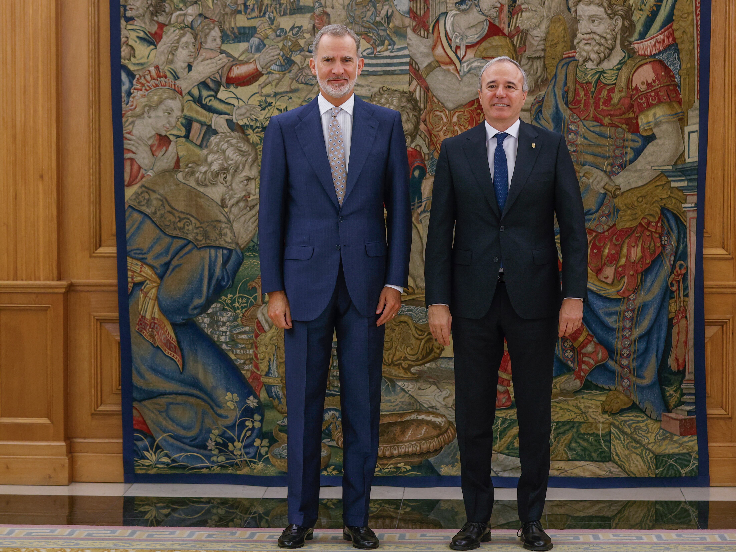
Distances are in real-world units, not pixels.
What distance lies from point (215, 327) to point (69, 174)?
3.41ft

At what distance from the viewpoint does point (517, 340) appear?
2.78m

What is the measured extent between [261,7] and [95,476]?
240 centimetres

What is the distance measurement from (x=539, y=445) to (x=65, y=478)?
2298mm

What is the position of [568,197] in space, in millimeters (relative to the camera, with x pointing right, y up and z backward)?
(731, 287, -2782)

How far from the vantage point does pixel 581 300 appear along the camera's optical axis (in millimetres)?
2770

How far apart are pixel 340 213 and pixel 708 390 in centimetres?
205

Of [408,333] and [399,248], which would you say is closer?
[399,248]

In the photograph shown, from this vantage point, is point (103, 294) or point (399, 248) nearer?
point (399, 248)

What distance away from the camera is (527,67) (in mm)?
3544

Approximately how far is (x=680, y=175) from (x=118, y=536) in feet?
9.44

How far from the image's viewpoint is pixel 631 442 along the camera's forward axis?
3.58 metres

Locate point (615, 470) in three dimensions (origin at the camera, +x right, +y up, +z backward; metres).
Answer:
(1.16, -0.91, -3.59)

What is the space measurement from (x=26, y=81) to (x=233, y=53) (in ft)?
3.27

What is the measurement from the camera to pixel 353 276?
2820 millimetres

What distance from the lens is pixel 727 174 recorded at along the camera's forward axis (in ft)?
11.7

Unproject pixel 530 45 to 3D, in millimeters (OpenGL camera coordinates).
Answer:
(750, 1063, -3532)

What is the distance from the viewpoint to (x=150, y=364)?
3.73m

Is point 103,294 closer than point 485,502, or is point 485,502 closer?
point 485,502

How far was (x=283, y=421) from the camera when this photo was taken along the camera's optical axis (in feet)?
12.1

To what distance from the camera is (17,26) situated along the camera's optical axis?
12.0 ft
